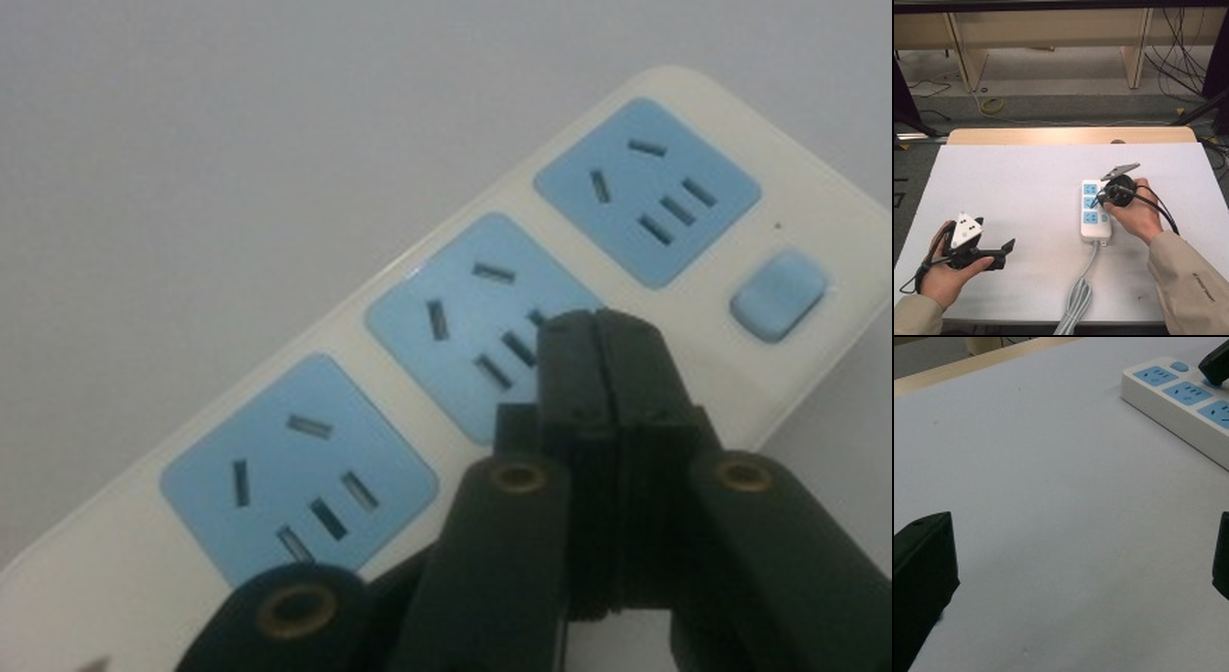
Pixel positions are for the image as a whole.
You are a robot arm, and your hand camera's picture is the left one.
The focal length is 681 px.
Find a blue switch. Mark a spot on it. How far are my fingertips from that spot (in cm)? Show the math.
Where the fingertips would meet: at (585, 361), depth: about 11.2 cm
Blue switch: at (778, 292), depth: about 12.5 cm
Forward = object depth - fingertip depth = 12.5 - 11.2 = 1.3 cm
Right of the fingertips: about 3.6 cm
Down from the fingertips: about -1.2 cm
Straight-line distance = sqrt(forward^2 + right^2 + down^2) = sqrt(1.3^2 + 3.6^2 + (-1.2)^2) = 4.0 cm
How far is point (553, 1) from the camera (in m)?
0.197
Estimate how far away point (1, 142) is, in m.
0.174
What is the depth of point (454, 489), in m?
0.110
